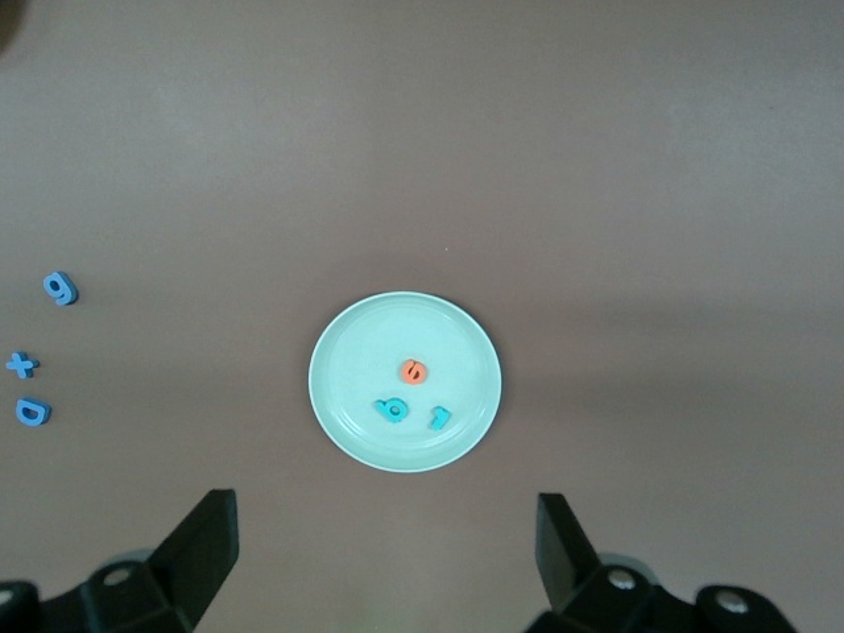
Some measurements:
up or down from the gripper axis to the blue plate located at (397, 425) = down
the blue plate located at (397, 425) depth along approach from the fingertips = 0.384 meters
